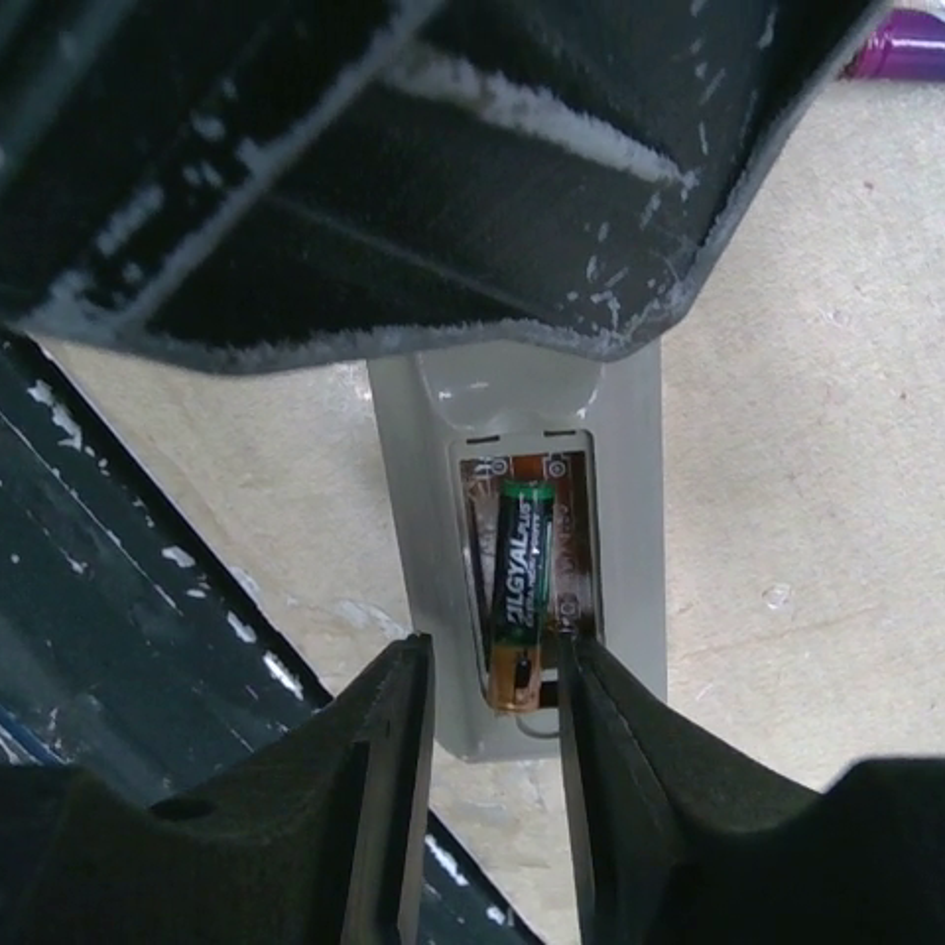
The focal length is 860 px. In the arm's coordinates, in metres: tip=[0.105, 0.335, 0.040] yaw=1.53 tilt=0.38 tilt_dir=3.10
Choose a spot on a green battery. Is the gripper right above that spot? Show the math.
Green battery: at (524, 497)
Where the gripper would land: (497, 625)
Error right in the image ≈ 0.004 m
Error up in the image ≈ 0.024 m
Image right, in the arm's axes = (cos(yaw), sin(yaw)) = (cos(1.53), sin(1.53)) = (0.041, 0.999)
Image up, in the arm's axes = (-sin(yaw), cos(yaw)) = (-0.999, 0.041)
Move = error right · image right + error up · image up = 0.004 · (0.041, 0.999) + 0.024 · (-0.999, 0.041) = (-0.024, 0.005) m
New position = tip + move = (0.105, 0.335) + (-0.024, 0.005) = (0.081, 0.340) m
Length of the move = √((-0.024)² + 0.005²) = 0.025 m
Lined up (within 0.02 m)? 0.025 ≥ 0.02, so no
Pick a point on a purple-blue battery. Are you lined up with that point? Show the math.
Purple-blue battery: at (930, 44)
Where the gripper would land: (497, 625)
Error right in the image ≈ 0.064 m
Error up in the image ≈ 0.093 m
Image right, in the arm's axes = (cos(yaw), sin(yaw)) = (cos(1.53), sin(1.53)) = (0.041, 0.999)
Image up, in the arm's axes = (-sin(yaw), cos(yaw)) = (-0.999, 0.041)
Move = error right · image right + error up · image up = 0.064 · (0.041, 0.999) + 0.093 · (-0.999, 0.041) = (-0.090, 0.068) m
New position = tip + move = (0.105, 0.335) + (-0.090, 0.068) = (0.015, 0.403) m
Length of the move = √((-0.090)² + 0.068²) = 0.113 m
Lined up (within 0.02 m)? 0.113 ≥ 0.02, so no
